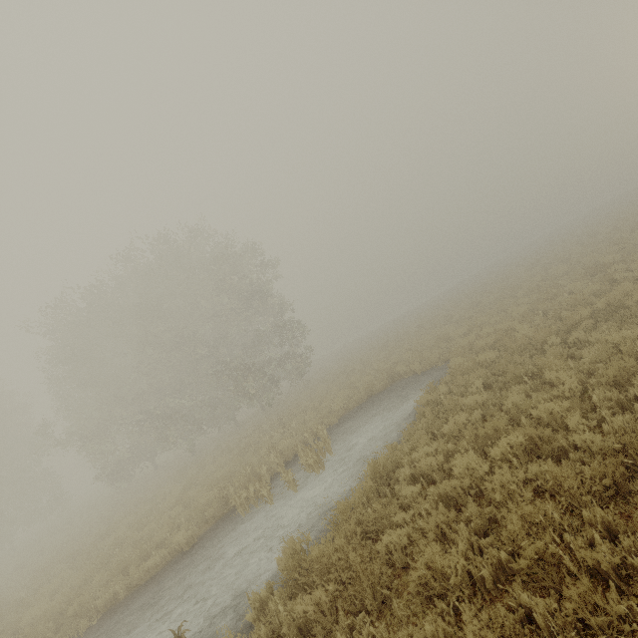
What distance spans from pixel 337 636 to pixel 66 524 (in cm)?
3237

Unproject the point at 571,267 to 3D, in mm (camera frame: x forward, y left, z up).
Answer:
(16906, -13393, 2721)

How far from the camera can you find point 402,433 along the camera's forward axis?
920 cm

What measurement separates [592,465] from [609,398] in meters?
2.31

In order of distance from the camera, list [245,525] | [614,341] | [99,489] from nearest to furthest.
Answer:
[614,341] → [245,525] → [99,489]

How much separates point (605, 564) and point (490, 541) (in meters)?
1.36

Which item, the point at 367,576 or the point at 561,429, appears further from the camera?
the point at 561,429

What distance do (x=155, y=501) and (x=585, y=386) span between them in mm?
20226

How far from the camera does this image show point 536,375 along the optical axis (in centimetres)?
837

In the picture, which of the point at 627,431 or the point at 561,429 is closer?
the point at 627,431

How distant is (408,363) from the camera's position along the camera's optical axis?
1678cm

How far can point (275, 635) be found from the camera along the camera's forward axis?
4.87 m

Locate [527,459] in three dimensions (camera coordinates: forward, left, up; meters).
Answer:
(5.36, -3.51, -2.35)

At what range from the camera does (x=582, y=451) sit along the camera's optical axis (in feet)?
16.9

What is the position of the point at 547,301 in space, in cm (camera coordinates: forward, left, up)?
(1327, -952, 73)

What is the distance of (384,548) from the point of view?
4648 mm

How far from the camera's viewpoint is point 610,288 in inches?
444

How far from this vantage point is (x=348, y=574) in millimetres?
4527

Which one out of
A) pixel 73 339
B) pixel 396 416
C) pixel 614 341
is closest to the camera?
pixel 614 341

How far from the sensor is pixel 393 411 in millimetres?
12219

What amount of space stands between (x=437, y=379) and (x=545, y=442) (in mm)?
7487

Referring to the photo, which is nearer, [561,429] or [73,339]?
[561,429]
